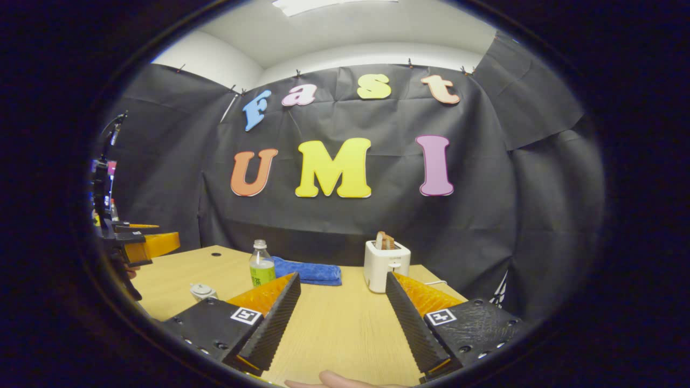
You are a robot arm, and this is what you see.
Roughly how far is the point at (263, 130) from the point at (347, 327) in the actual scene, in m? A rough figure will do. Close to 1.19 m.
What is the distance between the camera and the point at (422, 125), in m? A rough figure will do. Approximately 0.72 m.
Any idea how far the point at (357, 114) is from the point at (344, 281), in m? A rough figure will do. Around 0.89 m.
